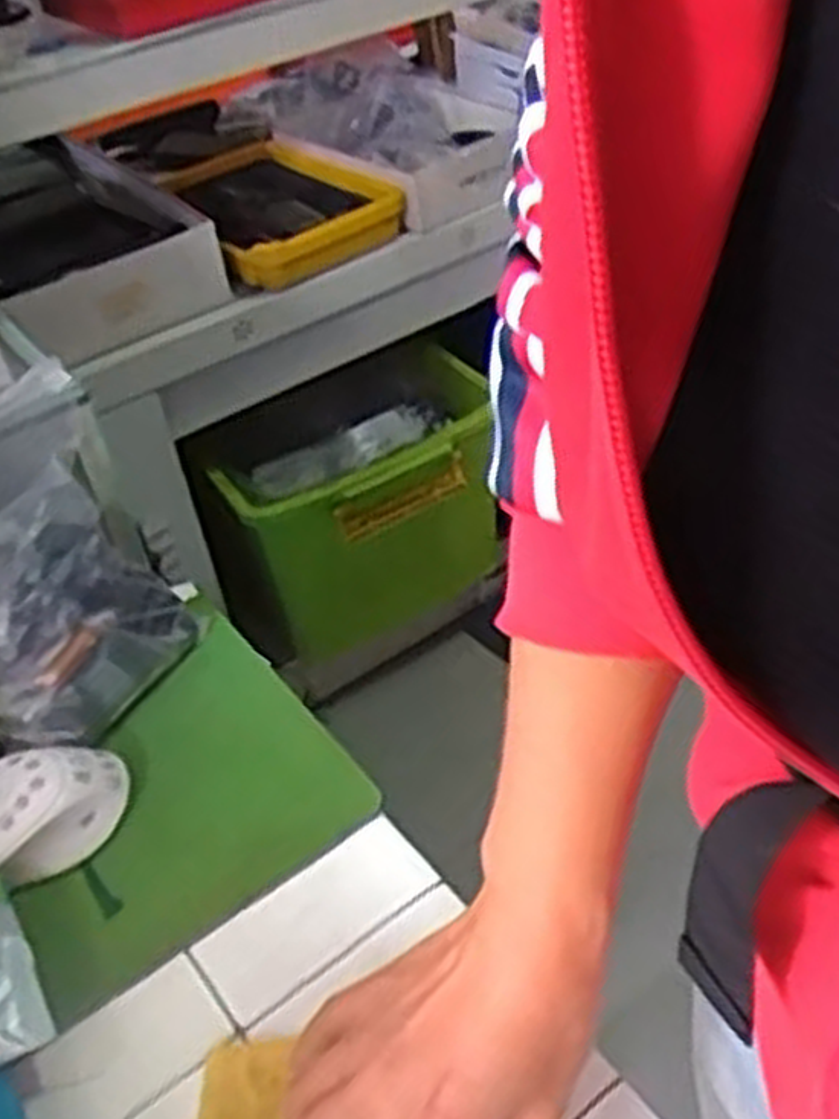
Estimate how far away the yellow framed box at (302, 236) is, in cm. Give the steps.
Edge pixels: (159, 180), (403, 230)
Actual size ≈ 30.3 cm
Size in the image = √((403 − 159)² + (230 − 180)²) = 249 px
Focal length ≈ 1210 px
Depth = focal length × actual size / size in the image = 1210 × 30.3 / 249 = 147.2 cm
